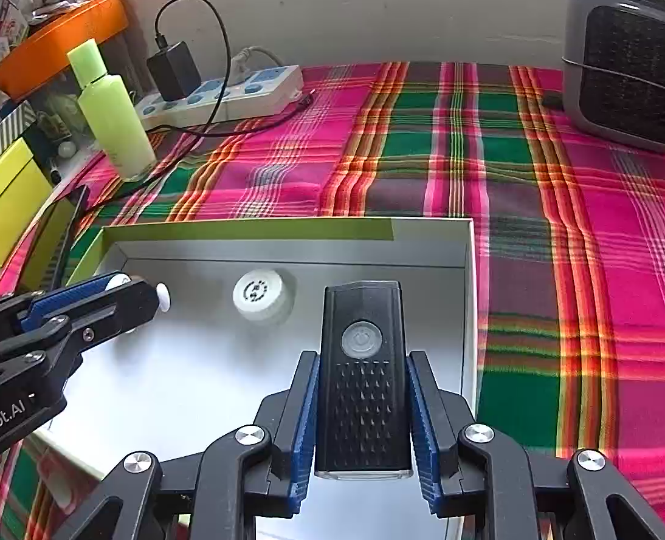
Q1. Give me the range from the camera to the surface at (355, 218).
A1. 6.9 inches

Q2. Estimate the distance between the camera and the black rectangular remote at (361, 373).
A2. 4.3 inches

Q3. How much further away from here is the surface at (129, 184) than the surface at (244, 174)?
A3. 2.2 inches

Q4. Find the real distance, not the image one, between the black rectangular remote at (361, 373) and the surface at (59, 323).
A4. 4.2 inches

Q5. How far is the surface at (59, 323) from where the picture was taken?
A5. 4.1 inches

Q6. Need to know the nearer one: the surface at (116, 362) or the surface at (358, 319).
A6. the surface at (358, 319)

Q7. So how far away from us is the surface at (523, 355) in this picture?
A7. 5.9 inches

